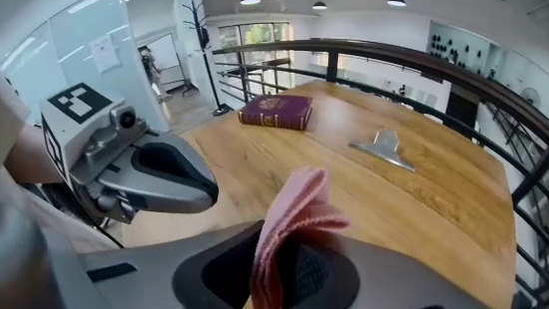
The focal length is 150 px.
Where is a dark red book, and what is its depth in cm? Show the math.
Pixel: (276, 111)
Endpoints: (243, 107), (311, 114)
Size in the image = √((311 - 243)² + (114 - 107)²) = 68 px
Real size ≈ 22.4 cm
Distance from the camera = focal length × real size / size in the image = 150 × 22.4 / 68 = 49.4 cm
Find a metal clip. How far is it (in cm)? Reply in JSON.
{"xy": [384, 148], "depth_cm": 32.9}
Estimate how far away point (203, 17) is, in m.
1.61
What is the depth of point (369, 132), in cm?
40.9
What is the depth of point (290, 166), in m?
0.34
